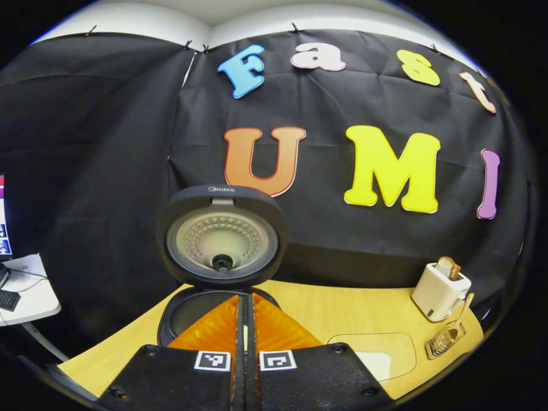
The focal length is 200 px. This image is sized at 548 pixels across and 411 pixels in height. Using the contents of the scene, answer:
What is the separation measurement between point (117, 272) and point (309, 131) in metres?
1.020

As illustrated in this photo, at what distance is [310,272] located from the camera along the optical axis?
2.235 feet

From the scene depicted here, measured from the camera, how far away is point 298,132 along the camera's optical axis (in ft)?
2.144

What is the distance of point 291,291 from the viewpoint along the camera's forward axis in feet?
2.029

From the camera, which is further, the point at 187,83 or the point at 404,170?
the point at 187,83

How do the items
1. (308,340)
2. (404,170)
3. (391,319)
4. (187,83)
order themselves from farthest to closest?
(187,83) > (404,170) > (391,319) > (308,340)

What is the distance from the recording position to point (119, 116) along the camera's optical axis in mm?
563

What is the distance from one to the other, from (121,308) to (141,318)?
1.673ft

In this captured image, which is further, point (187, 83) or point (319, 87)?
point (187, 83)

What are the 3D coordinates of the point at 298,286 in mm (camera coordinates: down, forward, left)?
(328, 660, -97)

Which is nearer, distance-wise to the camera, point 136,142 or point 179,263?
point 179,263

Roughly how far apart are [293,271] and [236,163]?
1.660ft

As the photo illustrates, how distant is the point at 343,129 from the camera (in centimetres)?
58.7

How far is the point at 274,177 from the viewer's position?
680 mm

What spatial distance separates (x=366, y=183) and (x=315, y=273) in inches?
15.63

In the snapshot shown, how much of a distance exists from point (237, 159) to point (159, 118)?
1.461 ft

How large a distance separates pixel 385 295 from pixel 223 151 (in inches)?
34.17

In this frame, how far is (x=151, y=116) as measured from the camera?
0.670m

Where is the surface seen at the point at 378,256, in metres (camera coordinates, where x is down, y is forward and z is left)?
(0.191, 0.593, -0.361)

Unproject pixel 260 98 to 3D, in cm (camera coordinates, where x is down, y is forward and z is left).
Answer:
(-48.6, 68.7, 3.9)

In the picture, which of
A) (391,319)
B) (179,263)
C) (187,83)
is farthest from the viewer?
(187,83)

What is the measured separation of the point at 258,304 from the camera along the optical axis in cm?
11.9

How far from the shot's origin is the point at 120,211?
0.636 m
